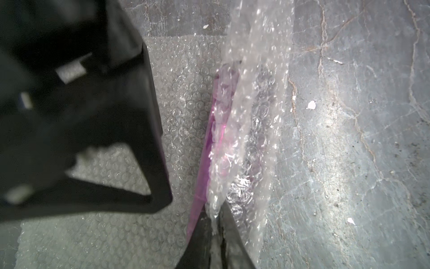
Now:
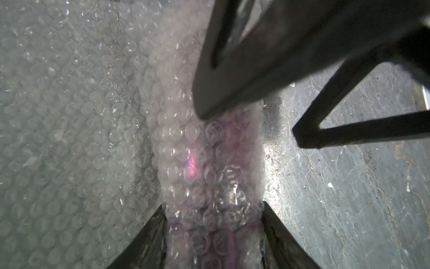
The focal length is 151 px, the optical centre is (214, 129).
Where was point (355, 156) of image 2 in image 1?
[397, 193]
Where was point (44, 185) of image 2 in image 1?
[123, 171]
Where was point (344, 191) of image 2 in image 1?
[372, 232]
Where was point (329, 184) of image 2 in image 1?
[350, 218]
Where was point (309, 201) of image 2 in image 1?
[319, 229]
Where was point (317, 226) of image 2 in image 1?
[327, 259]
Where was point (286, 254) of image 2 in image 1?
on the gripper
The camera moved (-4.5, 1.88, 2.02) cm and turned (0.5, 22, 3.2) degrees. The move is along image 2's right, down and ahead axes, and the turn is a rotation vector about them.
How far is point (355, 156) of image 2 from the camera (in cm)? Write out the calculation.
Same point in image 1: (397, 193)
Lens distortion: small
Without the rotation = (397, 193) rotated by (-0.5, -22, -3.2) degrees = (298, 170)
Parallax in x = 298 - 355 = -57 px
Pixels from centre = 298 - 214 = 84 px
Depth = (focal length · move right - pixels from centre · move ahead) / parallax = (151 · (-4.5) - 84 · 2.02) / (-57) = (-679.5 - 169.68) / (-57) = -849.18 / (-57) = 14.9 cm
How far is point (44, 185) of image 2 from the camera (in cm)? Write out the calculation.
Same point in image 1: (123, 171)
Lens distortion: small
Without the rotation = (123, 171) rotated by (-0.5, -22, -3.2) degrees = (17, 200)
Parallax in x = 17 - 44 = -27 px
Pixels from centre = 17 - 214 = -197 px
Depth = (focal length · move right - pixels from centre · move ahead) / parallax = (151 · (-4.5) - (-197) · 2.02) / (-27) = (-679.5 - (-397.94)) / (-27) = -281.56 / (-27) = 10.4 cm
